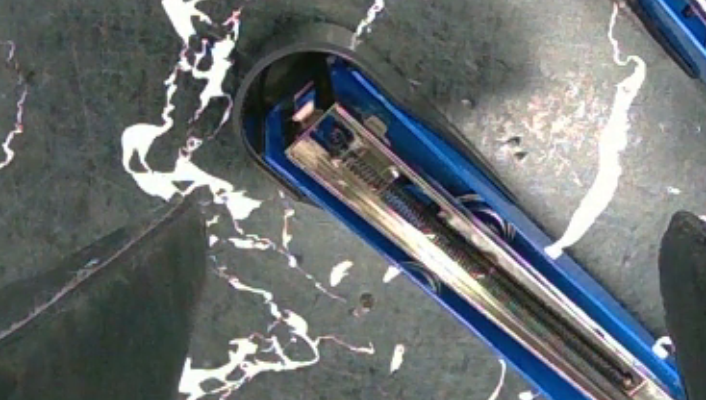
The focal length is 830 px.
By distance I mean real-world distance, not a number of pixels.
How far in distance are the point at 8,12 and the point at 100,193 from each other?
0.040m

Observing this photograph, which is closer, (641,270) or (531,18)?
(531,18)

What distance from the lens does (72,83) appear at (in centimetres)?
16.6

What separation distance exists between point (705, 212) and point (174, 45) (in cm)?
12.8

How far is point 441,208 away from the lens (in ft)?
0.526

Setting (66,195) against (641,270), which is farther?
(641,270)

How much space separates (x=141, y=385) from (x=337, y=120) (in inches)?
2.16

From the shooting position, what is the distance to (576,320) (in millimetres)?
175

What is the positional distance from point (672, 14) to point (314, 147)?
0.229 ft

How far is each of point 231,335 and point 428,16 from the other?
8.6cm

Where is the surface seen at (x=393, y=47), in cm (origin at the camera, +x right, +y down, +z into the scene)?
(0.9, -3.1, 16.9)

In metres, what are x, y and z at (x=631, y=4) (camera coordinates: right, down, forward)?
(0.058, -0.040, 0.165)

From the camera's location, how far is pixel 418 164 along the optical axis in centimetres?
15.8

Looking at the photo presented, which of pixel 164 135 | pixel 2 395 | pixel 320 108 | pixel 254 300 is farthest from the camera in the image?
pixel 254 300

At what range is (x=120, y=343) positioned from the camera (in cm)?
11.7

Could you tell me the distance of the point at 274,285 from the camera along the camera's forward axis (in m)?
0.192

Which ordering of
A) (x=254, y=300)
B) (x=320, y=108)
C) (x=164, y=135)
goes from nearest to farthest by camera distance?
(x=320, y=108) < (x=164, y=135) < (x=254, y=300)

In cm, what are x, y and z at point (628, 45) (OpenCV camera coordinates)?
(6.0, -3.3, 17.3)

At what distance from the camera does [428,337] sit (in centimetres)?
20.4

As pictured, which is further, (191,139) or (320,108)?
(191,139)

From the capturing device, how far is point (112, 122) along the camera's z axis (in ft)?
0.560

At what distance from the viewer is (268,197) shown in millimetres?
182

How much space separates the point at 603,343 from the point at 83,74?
0.122 metres
